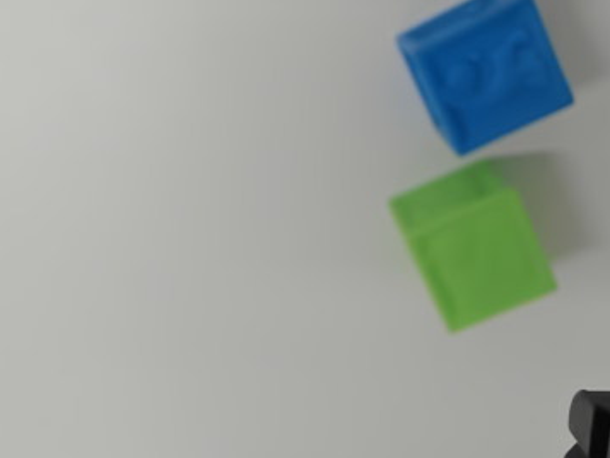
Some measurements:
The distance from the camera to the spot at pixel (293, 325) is 46.7 centimetres.
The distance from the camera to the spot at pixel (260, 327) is 46.7 centimetres.
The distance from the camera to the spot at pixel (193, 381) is 47.5 centimetres.
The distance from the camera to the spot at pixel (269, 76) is 42.7 centimetres.
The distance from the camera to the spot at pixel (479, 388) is 48.1 centimetres.
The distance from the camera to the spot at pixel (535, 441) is 49.2 centimetres.
